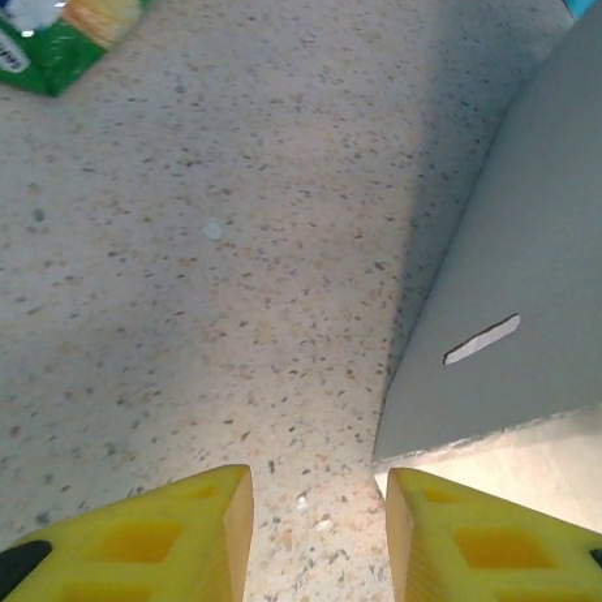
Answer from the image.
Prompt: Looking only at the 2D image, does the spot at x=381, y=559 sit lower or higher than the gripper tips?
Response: The spot at x=381, y=559 is lower in the 2D image.

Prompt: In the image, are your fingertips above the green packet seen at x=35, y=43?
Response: No.

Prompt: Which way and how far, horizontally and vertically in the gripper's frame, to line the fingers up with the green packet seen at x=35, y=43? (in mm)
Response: It's 113mm left and 76mm up in the gripper's frame.

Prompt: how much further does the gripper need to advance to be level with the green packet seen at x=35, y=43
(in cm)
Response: Something like 15.4cm.

